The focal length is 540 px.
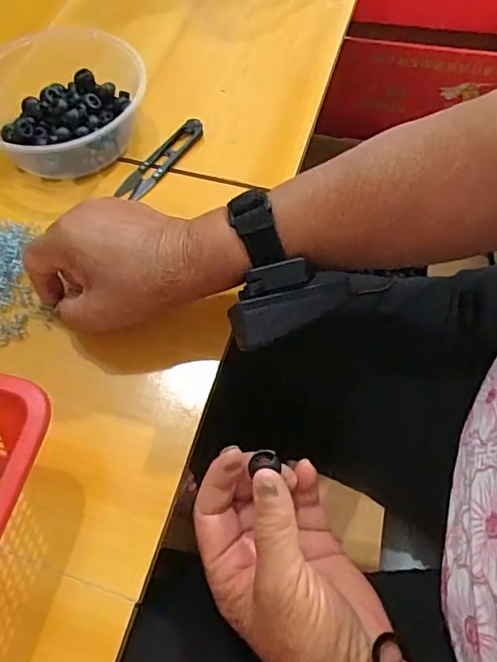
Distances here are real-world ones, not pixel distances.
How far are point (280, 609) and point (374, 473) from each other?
173mm

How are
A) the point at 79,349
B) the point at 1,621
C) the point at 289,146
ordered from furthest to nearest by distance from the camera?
1. the point at 289,146
2. the point at 79,349
3. the point at 1,621

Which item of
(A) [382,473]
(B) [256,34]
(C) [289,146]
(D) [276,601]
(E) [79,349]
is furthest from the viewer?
(B) [256,34]

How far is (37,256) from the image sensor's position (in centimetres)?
33.1

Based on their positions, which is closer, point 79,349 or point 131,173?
point 79,349

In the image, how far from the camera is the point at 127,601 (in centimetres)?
29.9

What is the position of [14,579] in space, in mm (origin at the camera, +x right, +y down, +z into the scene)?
(-130, 137, 303)

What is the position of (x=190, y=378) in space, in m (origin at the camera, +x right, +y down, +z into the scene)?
(-0.038, 0.030, 0.353)

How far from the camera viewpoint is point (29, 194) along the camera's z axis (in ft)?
1.39

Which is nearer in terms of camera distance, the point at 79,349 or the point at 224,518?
the point at 224,518

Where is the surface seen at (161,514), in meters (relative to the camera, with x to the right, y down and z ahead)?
(-0.051, 0.106, 0.319)

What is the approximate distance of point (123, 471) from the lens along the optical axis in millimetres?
330

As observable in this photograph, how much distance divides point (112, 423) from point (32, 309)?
105 mm

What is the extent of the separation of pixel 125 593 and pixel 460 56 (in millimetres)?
764

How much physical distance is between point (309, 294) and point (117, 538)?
0.18 metres

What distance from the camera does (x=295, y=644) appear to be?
10.22 inches

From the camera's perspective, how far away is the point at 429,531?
40.6cm

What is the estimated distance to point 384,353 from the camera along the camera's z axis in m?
0.39

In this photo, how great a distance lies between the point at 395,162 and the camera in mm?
288

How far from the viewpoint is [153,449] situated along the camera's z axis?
336mm

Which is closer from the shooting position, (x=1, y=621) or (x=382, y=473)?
(x=1, y=621)

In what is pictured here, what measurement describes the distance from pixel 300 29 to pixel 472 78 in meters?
0.35

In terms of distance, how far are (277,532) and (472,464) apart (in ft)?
0.37
